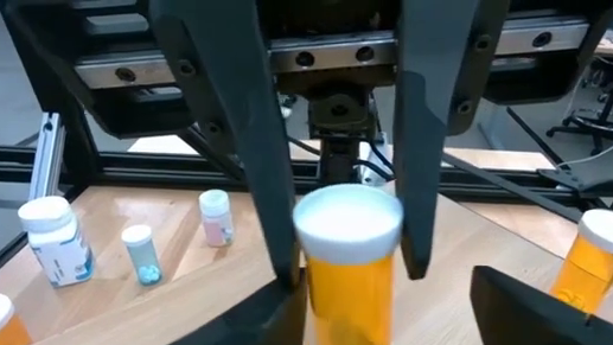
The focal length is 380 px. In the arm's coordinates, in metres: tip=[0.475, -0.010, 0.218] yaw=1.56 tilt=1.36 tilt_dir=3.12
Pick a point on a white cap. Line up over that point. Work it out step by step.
White cap: at (608, 229)
Spot straight below the gripper: (388, 280)
Error right in the picture ≈ 0.104 m
Error up in the picture ≈ 0.057 m
Picture right, in the arm's axes = (cos(yaw), sin(yaw)) = (cos(1.56), sin(1.56)) = (0.011, 1.000)
Picture up, in the arm's axes = (-sin(yaw), cos(yaw)) = (-1.000, 0.011)
Move = error right * picture right + error up * picture up = 0.104 * (0.011, 1.000) + 0.057 * (-1.000, 0.011) = (-0.056, 0.105) m
New position = tip + move = (0.475, -0.010) + (-0.056, 0.105) = (0.419, 0.095) m
Distance to move = sqrt((-0.056)^2 + 0.105^2) = 0.119 m
Already lined up (within 0.02 m)? 0.119 >= 0.02, so no
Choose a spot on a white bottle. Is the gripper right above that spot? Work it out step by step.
White bottle: at (58, 244)
Spot straight below the gripper: (388, 280)
Error right in the picture ≈ -0.286 m
Error up in the picture ≈ 0.209 m
Picture right, in the arm's axes = (cos(yaw), sin(yaw)) = (cos(1.56), sin(1.56)) = (0.011, 1.000)
Picture up, in the arm's axes = (-sin(yaw), cos(yaw)) = (-1.000, 0.011)
Move = error right * picture right + error up * picture up = -0.286 * (0.011, 1.000) + 0.209 * (-1.000, 0.011) = (-0.212, -0.284) m
New position = tip + move = (0.475, -0.010) + (-0.212, -0.284) = (0.263, -0.294) m
Distance to move = sqrt((-0.212)^2 + (-0.284)^2) = 0.354 m
Lined up (within 0.02 m)? 0.354 >= 0.02, so no
